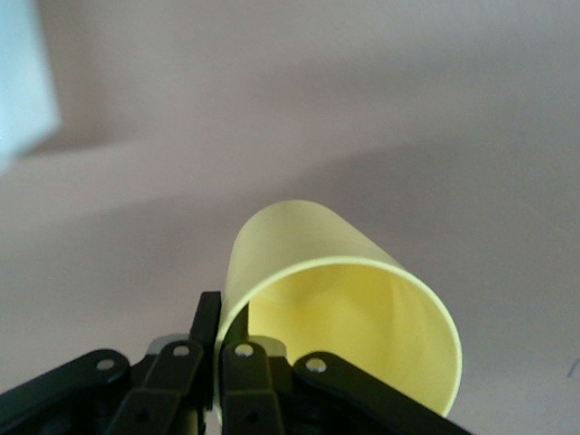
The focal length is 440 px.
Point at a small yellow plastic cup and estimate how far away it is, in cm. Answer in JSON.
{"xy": [322, 289], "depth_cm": 22.8}
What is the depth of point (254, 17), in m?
0.293
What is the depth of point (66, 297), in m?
0.326
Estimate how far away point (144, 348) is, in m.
0.340
